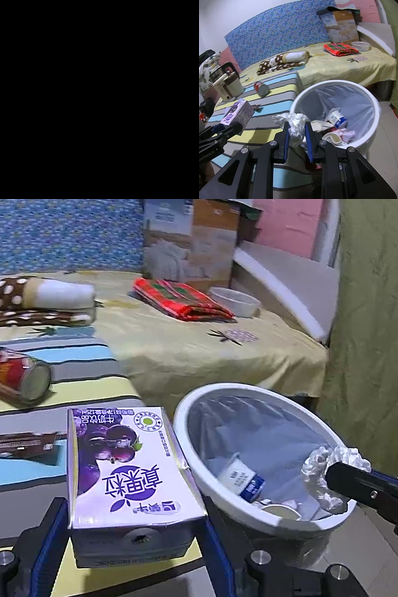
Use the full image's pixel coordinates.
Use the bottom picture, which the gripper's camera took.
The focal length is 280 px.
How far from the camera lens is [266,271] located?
1223 mm

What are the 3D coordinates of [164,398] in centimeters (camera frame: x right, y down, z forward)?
(-8.2, 0.2, 66.4)

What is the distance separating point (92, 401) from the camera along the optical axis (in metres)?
0.299

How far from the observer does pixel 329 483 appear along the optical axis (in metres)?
0.155

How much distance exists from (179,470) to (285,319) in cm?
119.7

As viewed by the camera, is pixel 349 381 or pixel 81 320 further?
pixel 349 381

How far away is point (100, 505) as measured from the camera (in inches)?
3.49

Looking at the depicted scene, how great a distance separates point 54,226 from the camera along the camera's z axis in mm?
1060

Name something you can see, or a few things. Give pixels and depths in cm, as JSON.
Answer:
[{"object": "carton", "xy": [128, 470], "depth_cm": 10.6}, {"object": "can", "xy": [12, 379], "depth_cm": 23.8}]

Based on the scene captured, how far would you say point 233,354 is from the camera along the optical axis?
75.2cm

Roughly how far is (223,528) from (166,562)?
10.7 centimetres

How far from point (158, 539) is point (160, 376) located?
0.555 m

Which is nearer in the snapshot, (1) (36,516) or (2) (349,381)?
(1) (36,516)

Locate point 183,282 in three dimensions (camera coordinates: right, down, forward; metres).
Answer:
(-0.050, -0.529, 1.212)

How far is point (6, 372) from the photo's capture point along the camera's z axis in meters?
0.239

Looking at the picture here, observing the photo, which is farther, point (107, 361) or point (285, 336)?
point (285, 336)

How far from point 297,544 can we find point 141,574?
0.160 meters

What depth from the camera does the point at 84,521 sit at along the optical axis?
0.269 ft
